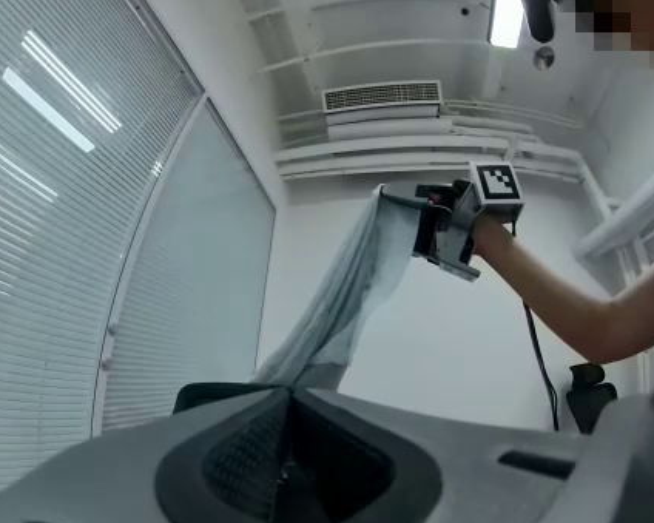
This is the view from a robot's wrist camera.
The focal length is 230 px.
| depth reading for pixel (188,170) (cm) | 91.5 |
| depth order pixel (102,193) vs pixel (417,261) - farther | pixel (417,261) |
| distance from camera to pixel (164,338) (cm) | 72.8 |
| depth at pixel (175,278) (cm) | 81.6 |
